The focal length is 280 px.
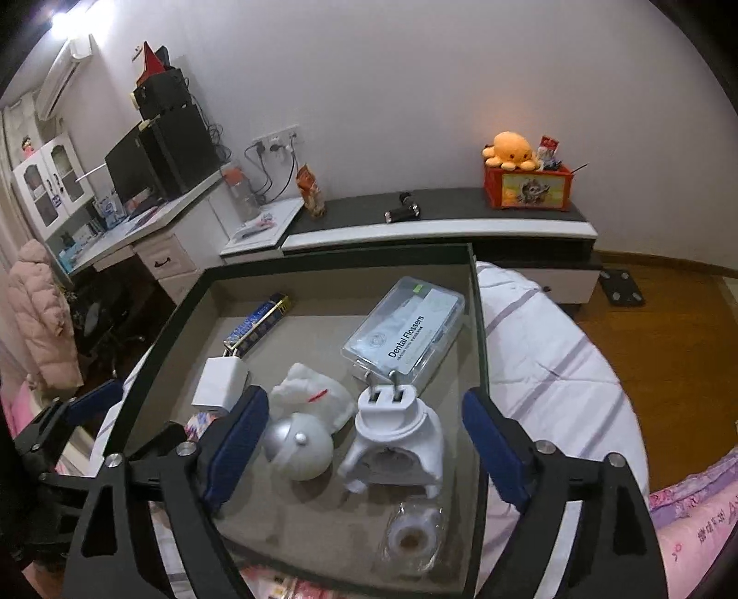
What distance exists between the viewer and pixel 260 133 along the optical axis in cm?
102.1

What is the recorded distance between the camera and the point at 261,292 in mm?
287

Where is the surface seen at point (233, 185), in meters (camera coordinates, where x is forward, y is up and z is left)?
(1.088, 0.585, 0.582)

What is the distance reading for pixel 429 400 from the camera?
0.623 feet

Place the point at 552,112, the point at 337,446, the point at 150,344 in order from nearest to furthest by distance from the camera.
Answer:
the point at 337,446, the point at 552,112, the point at 150,344

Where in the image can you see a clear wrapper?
(411, 535)

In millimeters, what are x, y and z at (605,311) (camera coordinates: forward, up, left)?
(939, 20, -1091)

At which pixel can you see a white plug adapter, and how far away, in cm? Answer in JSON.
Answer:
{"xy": [397, 438], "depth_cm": 11.4}

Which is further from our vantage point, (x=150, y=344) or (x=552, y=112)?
(x=150, y=344)

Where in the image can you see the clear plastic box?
(406,332)

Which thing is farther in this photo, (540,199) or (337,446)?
(540,199)

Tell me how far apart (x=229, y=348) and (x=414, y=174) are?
3.607 ft

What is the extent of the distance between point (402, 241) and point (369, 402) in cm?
84.0

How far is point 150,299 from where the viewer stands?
1942mm

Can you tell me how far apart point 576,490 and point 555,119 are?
1299mm

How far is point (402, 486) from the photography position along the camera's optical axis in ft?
0.499

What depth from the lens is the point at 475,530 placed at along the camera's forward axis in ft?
0.287

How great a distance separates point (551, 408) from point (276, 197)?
1382 mm

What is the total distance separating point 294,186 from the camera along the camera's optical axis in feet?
3.935

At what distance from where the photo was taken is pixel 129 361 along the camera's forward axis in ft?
4.674

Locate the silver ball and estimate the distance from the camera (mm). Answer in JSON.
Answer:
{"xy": [300, 449], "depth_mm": 144}
